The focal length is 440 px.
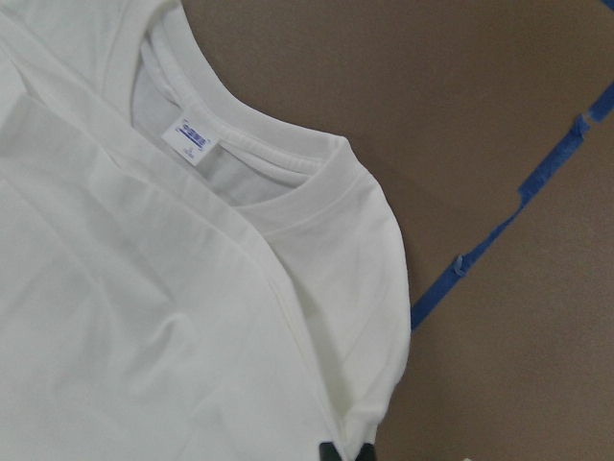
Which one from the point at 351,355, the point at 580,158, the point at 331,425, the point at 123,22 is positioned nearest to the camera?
the point at 331,425

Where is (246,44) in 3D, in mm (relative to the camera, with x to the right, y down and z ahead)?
(-40, -120, 288)

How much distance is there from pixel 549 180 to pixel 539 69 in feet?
0.22

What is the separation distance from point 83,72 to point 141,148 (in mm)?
70

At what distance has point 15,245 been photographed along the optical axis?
0.31 metres

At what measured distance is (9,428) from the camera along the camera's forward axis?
1.039 ft

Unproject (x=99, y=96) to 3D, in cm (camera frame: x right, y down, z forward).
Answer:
(-14.2, -9.0, 30.1)

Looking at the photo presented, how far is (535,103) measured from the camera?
26.7cm

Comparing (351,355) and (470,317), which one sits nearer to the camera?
(351,355)

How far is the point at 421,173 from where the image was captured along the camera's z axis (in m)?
0.28

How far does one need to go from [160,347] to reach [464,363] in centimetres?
19.2

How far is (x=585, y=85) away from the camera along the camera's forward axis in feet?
0.86

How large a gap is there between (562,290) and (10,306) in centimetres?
36.9

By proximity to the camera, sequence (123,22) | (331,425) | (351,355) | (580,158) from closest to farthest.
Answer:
(331,425)
(351,355)
(580,158)
(123,22)

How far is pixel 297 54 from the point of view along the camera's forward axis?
0.933ft

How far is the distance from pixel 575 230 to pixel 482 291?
6.5 cm

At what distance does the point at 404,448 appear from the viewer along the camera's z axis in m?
0.28

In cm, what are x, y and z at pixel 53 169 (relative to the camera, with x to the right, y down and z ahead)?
(-17.0, -4.0, 29.6)

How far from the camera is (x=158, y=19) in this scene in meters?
0.29

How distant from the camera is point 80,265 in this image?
0.30 metres

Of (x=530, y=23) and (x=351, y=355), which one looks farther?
(x=530, y=23)

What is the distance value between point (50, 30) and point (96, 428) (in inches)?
10.77
